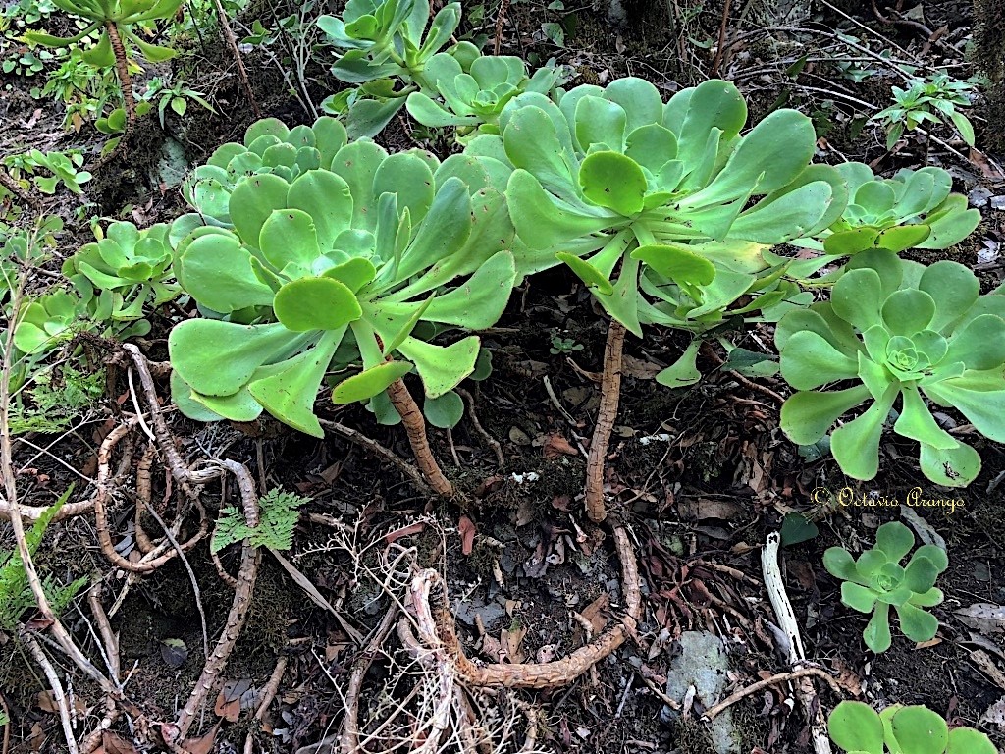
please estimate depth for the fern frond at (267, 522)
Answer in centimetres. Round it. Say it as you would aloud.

Sixty-two centimetres.

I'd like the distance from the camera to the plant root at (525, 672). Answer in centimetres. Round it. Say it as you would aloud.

Fifty-six centimetres.

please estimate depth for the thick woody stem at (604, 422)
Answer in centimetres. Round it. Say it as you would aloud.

Fifty-eight centimetres.

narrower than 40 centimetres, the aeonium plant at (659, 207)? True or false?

True.

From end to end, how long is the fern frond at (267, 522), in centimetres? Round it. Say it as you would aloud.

Eight centimetres.

